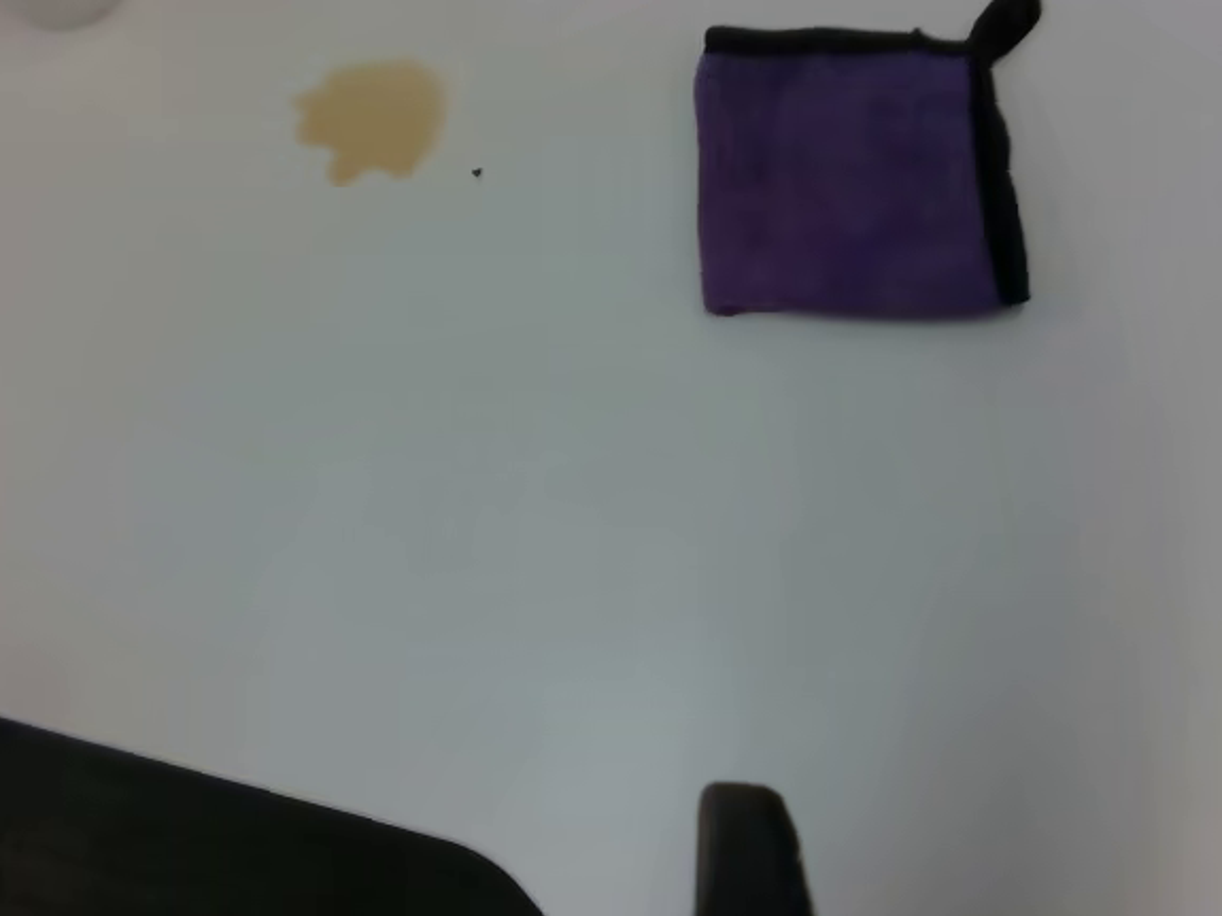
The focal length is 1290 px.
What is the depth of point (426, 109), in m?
0.503
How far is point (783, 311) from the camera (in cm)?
46.5
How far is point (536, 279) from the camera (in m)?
0.479
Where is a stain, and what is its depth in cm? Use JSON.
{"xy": [379, 115], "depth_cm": 50.4}
